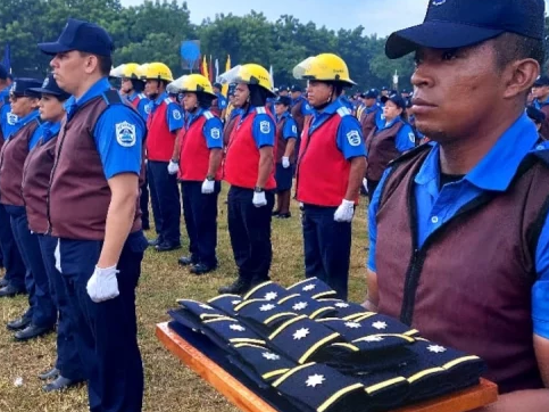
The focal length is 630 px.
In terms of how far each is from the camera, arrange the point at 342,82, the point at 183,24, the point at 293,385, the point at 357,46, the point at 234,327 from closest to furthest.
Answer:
the point at 293,385 → the point at 234,327 → the point at 342,82 → the point at 183,24 → the point at 357,46

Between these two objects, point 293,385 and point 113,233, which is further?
point 113,233

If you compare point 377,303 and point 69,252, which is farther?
point 69,252

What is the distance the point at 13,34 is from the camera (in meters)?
49.1

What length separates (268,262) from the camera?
695 centimetres

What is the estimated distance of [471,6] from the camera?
4.42ft

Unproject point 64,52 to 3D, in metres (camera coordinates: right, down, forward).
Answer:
(-1.17, -0.85, 3.47)

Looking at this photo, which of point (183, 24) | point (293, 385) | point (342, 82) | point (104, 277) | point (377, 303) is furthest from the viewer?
point (183, 24)

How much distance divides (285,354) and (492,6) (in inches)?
32.8

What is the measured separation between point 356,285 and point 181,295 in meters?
1.97

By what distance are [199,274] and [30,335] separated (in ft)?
7.94

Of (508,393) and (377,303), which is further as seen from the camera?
(377,303)

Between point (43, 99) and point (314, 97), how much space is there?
2.38 metres

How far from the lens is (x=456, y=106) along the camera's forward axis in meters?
1.38

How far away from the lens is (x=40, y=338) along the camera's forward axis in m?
5.45

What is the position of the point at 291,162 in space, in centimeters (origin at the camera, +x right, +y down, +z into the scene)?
(30, -78, 1127)

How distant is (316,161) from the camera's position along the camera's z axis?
18.9 ft

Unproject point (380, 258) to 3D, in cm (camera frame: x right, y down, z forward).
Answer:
(27, 13, 160)

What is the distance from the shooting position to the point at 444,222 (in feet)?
4.53

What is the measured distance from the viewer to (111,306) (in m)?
3.36

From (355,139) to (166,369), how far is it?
2.53 metres

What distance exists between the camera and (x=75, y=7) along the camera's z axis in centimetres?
5505

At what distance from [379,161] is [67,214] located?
6.16 meters
